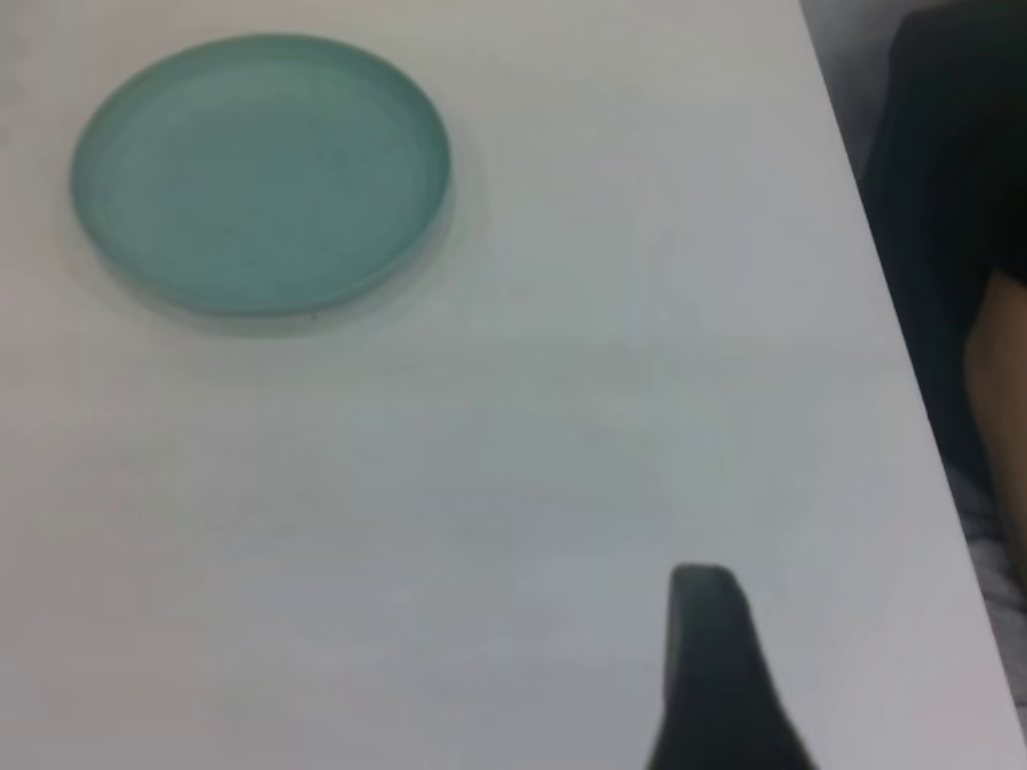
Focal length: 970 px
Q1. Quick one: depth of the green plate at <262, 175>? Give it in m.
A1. Along the camera's viewing axis, the green plate at <262, 175> is 0.554 m out.

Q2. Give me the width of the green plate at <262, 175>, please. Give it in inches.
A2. Side to side, the width of the green plate at <262, 175> is about 8.1 in.

